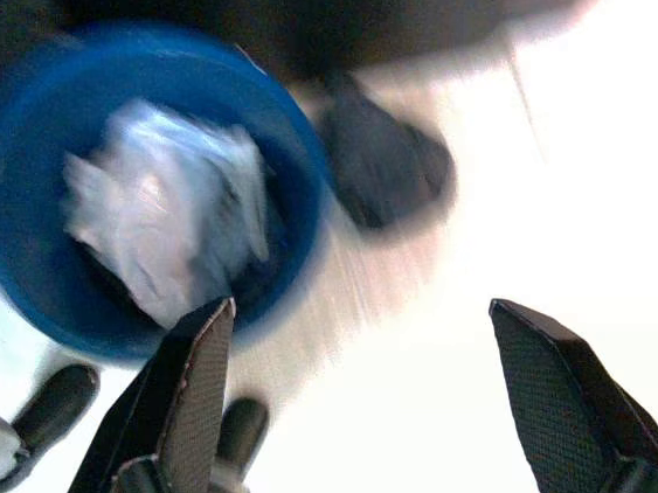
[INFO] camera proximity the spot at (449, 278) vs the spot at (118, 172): The spot at (118, 172).
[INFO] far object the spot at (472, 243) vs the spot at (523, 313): The spot at (472, 243).
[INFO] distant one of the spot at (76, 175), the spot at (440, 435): The spot at (440, 435).
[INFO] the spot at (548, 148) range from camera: 778 millimetres.
